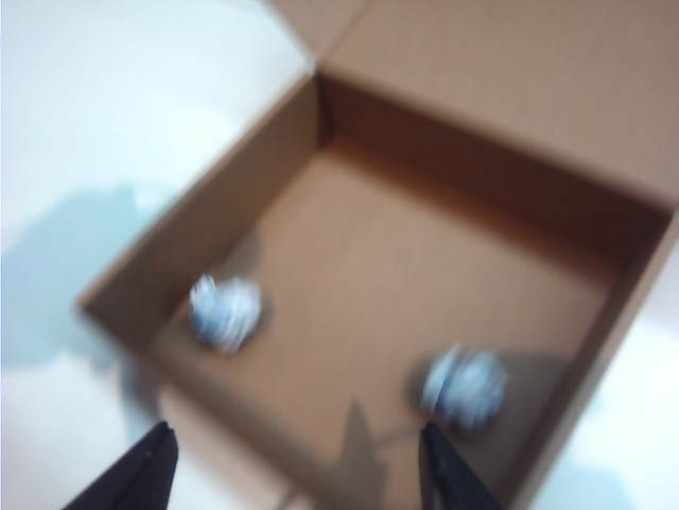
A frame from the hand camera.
Is distance camera to pixel (x=506, y=288) smaller than 10 centimeters? (Y/N)
N.

Is distance camera to pixel (x=173, y=325) smaller than 50 centimeters? (Y/N)
Y.

Is distance camera to pixel (x=502, y=190) smaller than 50 centimeters? (Y/N)
Y.

Is distance camera to pixel (x=431, y=282) smaller than 20 centimeters? (Y/N)
N.

Is distance camera to pixel (x=613, y=230) smaller than 40 centimeters? (Y/N)
Y.

Is distance camera to pixel (x=612, y=207) smaller than 10 centimeters? (Y/N)
N.

At what distance from the camera does pixel (x=440, y=168) appear? No need to be exact.
Approx. 28 centimeters.

Pixel (x=173, y=325) to pixel (x=612, y=207), how far? No need to be exact.
Approx. 24 centimeters.

